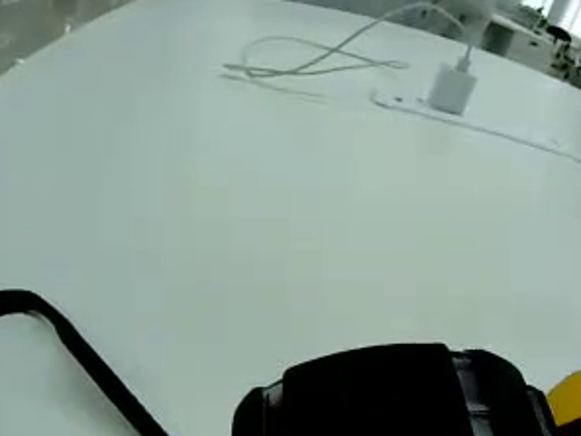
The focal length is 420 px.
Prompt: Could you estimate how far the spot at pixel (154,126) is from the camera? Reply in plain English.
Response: The depth is 32.1 cm.

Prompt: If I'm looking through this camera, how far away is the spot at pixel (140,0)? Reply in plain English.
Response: 74.7 cm or so.

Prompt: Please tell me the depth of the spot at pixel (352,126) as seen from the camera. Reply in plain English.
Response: About 37.4 cm from the camera.

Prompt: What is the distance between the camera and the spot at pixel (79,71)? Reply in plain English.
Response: 40.8 cm from the camera.

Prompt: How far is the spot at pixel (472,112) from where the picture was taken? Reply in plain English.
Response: The camera is 48.2 cm from the spot at pixel (472,112).

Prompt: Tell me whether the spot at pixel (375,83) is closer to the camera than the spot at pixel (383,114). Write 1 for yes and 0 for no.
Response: 0

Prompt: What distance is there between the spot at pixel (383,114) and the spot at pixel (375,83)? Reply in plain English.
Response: Close to 10.3 cm.

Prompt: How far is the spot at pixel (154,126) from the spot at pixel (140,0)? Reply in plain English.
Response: About 60.9 cm apart.

